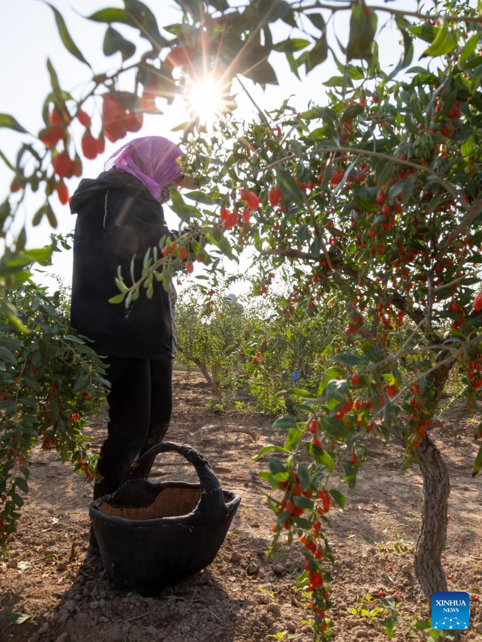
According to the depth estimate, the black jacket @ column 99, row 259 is 3.0 m from the camera.
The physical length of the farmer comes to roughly 1.6 m.
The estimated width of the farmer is 0.4 m.
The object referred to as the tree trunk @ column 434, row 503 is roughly 0.8 m long.
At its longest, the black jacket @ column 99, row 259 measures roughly 0.7 m.
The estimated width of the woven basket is 0.5 m.
